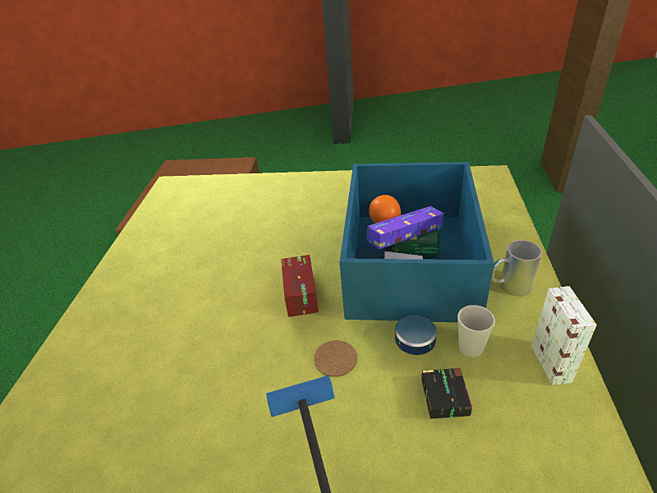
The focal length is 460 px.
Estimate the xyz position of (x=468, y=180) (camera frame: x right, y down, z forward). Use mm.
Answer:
(342, -161, 1127)

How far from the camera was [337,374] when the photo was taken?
3.017 feet

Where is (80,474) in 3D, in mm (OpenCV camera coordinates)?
(-432, 398, 806)

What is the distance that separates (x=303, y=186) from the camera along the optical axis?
1.50 metres

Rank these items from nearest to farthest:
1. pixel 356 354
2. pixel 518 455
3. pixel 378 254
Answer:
pixel 518 455 < pixel 356 354 < pixel 378 254

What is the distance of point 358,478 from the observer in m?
0.76

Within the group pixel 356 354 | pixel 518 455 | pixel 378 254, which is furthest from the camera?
pixel 378 254

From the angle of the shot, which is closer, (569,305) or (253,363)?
(569,305)

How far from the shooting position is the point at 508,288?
1.05 meters

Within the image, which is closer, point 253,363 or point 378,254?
point 253,363

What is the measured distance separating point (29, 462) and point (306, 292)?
0.60 m

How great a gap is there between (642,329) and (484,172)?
0.62 m

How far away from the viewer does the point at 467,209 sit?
1.14 m

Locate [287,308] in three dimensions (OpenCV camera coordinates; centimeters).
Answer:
(-9.1, 13.9, 103.7)

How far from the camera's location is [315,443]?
59.1 centimetres

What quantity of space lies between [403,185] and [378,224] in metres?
0.24

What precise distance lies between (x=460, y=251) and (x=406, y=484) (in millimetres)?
605

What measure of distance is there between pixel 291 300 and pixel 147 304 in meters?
0.37

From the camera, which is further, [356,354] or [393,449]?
[356,354]

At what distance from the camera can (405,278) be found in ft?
3.08

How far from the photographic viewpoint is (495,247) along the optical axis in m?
1.18

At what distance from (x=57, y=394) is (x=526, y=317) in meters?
0.99

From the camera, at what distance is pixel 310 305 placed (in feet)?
3.41
